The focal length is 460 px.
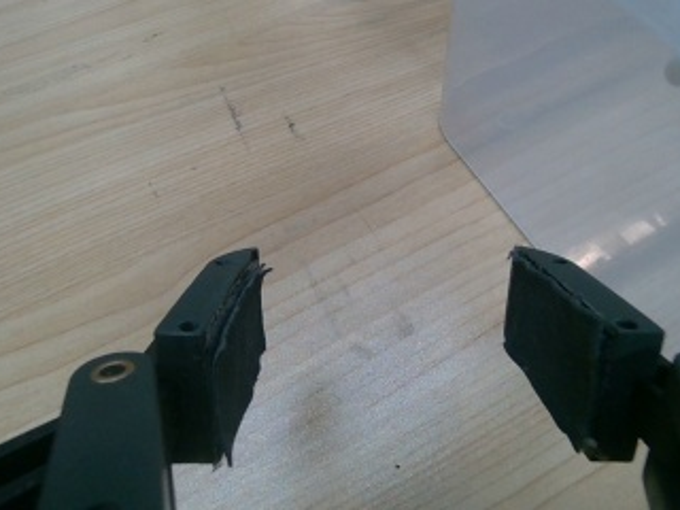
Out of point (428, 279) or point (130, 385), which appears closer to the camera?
point (130, 385)

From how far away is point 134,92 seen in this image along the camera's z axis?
8.55 inches

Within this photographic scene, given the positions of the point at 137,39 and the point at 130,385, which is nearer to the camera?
the point at 130,385

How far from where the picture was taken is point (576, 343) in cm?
7.5

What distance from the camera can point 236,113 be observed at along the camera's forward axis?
0.206 meters

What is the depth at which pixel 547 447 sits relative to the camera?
5.30 inches

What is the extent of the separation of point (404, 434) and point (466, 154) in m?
0.106

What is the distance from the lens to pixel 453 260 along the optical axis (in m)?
0.165

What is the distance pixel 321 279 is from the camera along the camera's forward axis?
0.543ft

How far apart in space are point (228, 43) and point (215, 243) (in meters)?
0.114

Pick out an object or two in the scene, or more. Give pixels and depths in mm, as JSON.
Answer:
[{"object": "wooden table", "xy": [79, 137], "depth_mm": 207}]

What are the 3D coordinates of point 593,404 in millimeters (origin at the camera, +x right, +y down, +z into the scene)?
(40, 23, 72)

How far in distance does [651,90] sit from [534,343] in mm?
60

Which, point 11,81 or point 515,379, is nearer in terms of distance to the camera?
point 515,379

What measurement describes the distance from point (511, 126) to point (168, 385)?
5.08 inches

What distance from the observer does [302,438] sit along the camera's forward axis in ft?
0.463

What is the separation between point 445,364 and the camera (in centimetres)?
14.8

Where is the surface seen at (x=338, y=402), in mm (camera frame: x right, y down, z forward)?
(0, 46, 145)
